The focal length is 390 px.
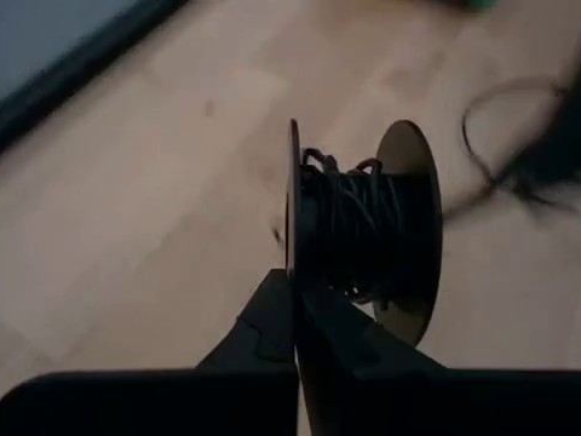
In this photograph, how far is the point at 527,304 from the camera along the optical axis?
0.23 m

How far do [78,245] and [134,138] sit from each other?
0.08 metres

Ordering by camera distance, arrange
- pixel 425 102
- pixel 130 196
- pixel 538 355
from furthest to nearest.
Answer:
pixel 425 102
pixel 130 196
pixel 538 355

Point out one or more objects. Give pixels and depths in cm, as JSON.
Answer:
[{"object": "round black two-disc puck", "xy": [361, 224], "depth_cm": 11.6}]

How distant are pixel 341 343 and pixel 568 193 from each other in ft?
0.88

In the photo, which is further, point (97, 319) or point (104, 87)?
point (104, 87)

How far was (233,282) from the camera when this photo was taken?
216mm

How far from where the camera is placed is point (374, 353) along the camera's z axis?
6.4 centimetres

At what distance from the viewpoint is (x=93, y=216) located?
0.23 meters

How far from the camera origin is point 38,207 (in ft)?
0.75

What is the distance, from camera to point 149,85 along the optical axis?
0.944 ft

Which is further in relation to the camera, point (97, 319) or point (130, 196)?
point (130, 196)

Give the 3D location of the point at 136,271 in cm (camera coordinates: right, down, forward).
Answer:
(-8.7, 3.0, 21.4)

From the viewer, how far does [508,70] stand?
0.33m

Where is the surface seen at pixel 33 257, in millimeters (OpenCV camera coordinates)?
(-148, 23, 213)

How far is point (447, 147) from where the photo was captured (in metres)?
0.28

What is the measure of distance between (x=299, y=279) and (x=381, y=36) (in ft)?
0.99

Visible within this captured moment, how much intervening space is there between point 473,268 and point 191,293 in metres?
0.16
